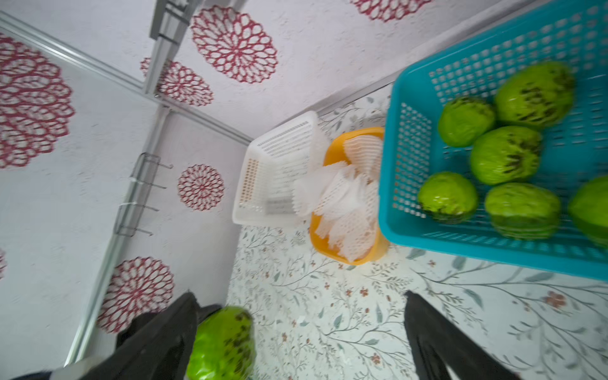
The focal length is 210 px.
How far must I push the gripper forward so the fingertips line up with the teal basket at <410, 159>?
27.0cm
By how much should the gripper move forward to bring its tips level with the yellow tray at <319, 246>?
28.4cm
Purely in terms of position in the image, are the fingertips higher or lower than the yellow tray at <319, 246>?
Lower
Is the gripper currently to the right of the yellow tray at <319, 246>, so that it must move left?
No
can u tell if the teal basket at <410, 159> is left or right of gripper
Right
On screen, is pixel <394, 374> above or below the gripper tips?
Below
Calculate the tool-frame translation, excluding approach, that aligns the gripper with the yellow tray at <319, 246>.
Right 3.5cm, then down 21.6cm
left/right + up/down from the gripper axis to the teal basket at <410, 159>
Right 17.6cm, then down 3.1cm
